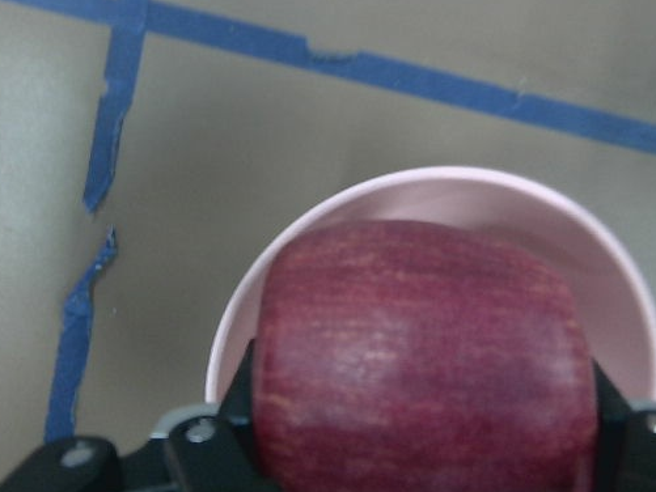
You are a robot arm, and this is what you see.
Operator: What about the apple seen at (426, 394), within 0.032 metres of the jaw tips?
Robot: Nope.
